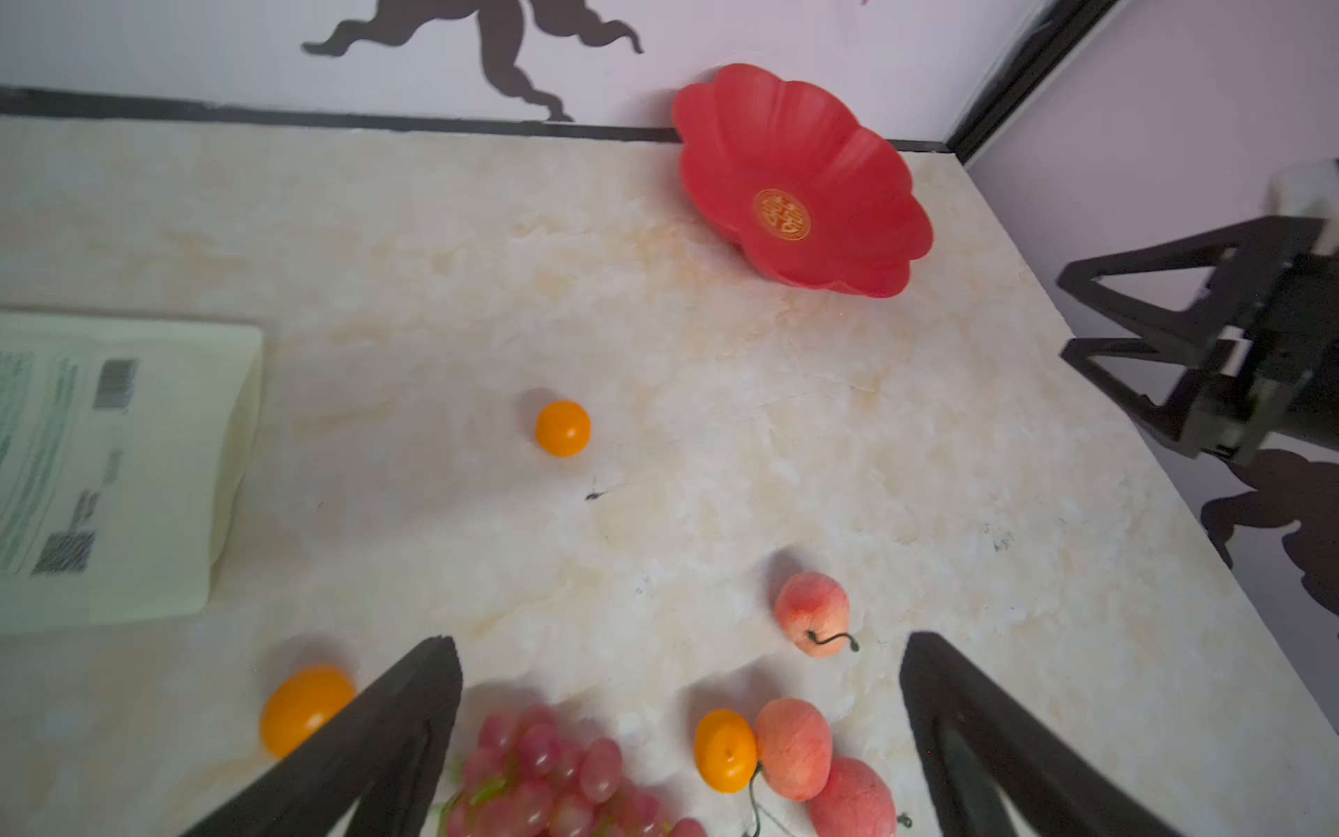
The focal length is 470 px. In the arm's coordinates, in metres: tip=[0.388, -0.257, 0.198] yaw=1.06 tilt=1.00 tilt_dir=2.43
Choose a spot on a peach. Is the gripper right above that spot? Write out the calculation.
Peach: pixel (792, 730)
Going straight down, the gripper lands at: (570, 675)
Offset right in the picture: about 0.107 m
Offset up in the picture: about -0.024 m
Picture right, in the arm's axes = (cos(yaw), sin(yaw)) = (cos(1.06), sin(1.06)) = (0.489, 0.872)
Picture up, in the arm's axes = (-sin(yaw), cos(yaw)) = (-0.872, 0.489)
Move = offset right * picture right + offset up * picture up = 0.107 * (0.489, 0.872) + (-0.024) * (-0.872, 0.489) = (0.073, 0.082) m
Goal = tip + move = (0.388, -0.257) + (0.073, 0.082) = (0.461, -0.175) m
Distance to move = sqrt(0.073^2 + 0.082^2) = 0.110 m
Lined up (within 0.02 m)? 0.110 >= 0.02, so no
